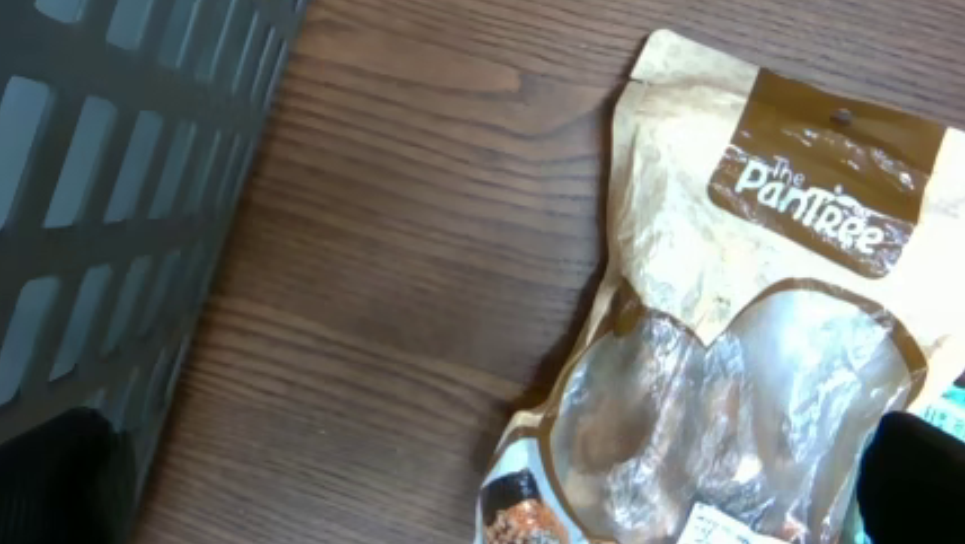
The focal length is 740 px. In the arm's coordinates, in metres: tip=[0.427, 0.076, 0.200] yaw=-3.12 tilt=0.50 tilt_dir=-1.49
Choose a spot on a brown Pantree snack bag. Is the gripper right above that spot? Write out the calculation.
Brown Pantree snack bag: pixel (833, 229)
Going straight down, the gripper lands at: (484, 299)
Gap right in the picture ≈ 0.125 m
Gap up in the picture ≈ 0.030 m
Picture right, in the arm's axes = (cos(yaw), sin(yaw)) = (cos(-3.12), sin(-3.12)) = (-1.000, -0.022)
Picture up, in the arm's axes = (-sin(yaw), cos(yaw)) = (0.022, -1.000)
Move = gap right × picture right + gap up × picture up = 0.125 × (-1.000, -0.022) + 0.030 × (0.022, -1.000) = (-0.124, -0.033) m
Goal = tip + move = (0.427, 0.076) + (-0.124, -0.033) = (0.303, 0.043) m
Length of the move = √((-0.124)² + (-0.033)²) = 0.128 m
Lined up (within 0.02 m)? 0.128 ≥ 0.02, so no
